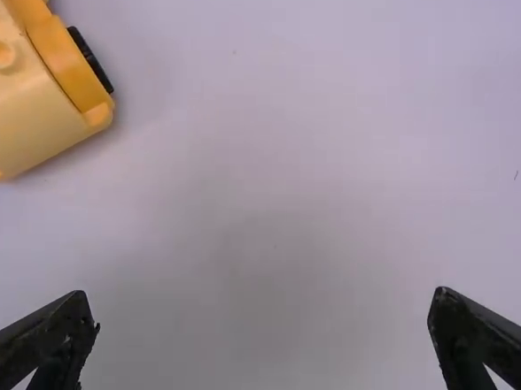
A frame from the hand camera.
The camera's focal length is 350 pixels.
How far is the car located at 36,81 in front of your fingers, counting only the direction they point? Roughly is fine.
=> 0.04 m from the fingertips.
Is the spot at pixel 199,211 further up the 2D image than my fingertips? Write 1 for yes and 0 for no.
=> 1.
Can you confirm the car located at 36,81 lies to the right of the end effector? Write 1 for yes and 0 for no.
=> 0
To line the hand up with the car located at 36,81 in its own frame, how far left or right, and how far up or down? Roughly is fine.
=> It's 0.07 m left and 0.05 m up.
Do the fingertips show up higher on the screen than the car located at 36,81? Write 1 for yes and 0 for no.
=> 0.
